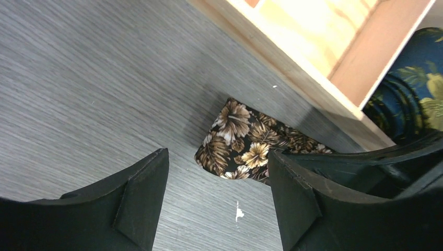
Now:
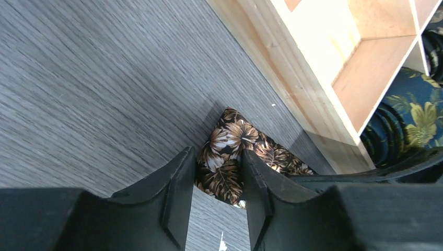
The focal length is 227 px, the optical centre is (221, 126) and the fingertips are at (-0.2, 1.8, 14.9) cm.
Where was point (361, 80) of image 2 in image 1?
[371, 51]
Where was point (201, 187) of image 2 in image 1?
[205, 167]
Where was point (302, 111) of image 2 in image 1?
[302, 90]
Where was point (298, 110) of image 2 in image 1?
[299, 89]
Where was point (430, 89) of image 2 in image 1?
out of view
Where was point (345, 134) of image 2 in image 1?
[344, 110]
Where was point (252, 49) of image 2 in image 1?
[240, 40]
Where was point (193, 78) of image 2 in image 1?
[191, 74]
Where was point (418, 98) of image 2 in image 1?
[439, 67]
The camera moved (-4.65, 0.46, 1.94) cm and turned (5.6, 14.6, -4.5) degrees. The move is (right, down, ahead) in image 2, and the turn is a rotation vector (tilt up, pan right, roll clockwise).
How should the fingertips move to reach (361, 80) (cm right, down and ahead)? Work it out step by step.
Same point in image 1: (371, 51)
Lens distortion: small
With the camera's turn undone = (371, 51) rotated by (-5.6, -14.6, 4.5) degrees = (300, 90)
Disparity in x = 300 - 361 = -61 px
Pixels from centre = 300 - 221 = 79 px
Depth = (focal length * move right - pixels from centre * move ahead) / disparity = (227 * (-4.65) - 79 * 1.94) / (-61) = (-1055.55 - 153.26) / (-61) = -1208.81 / (-61) = 19.8 cm
Right of the camera: about 12.4 cm
Down from the camera: about -4.1 cm
From the fingertips = (right, down, depth) - fingertips = (12.4, -4.1, 19.8) - (-0.2, 1.8, 14.9) = (12.6, -5.9, 4.9) cm
If I closed now, would that point be between the fingertips? no
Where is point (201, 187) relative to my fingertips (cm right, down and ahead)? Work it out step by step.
Same point in image 1: (205, 167)
Lens distortion: small
With the camera's turn undone = (205, 167) rotated by (-5.6, -14.6, 4.5) degrees = (139, 190)
Disparity in x = 139 - 201 = -62 px
Pixels from centre = 139 - 221 = -82 px
Depth = (focal length * move right - pixels from centre * move ahead) / disparity = (227 * (-4.65) - (-82) * 1.94) / (-62) = (-1055.55 - (-159.08)) / (-62) = -896.47 / (-62) = 14.5 cm
Right of the camera = (x - centre x) * depth / focal length = (201 - 221) * 14.5 / 227 = -1.3 cm
Down from the camera = (y - centre y) * depth / focal length = (187 - 126) * 14.5 / 227 = 3.9 cm
From the fingertips = (right, down, depth) - fingertips = (-1.3, 3.9, 14.5) - (-0.2, 1.8, 14.9) = (-1.1, 2.1, -0.4) cm
If I closed now, would that point be between the fingertips? maybe
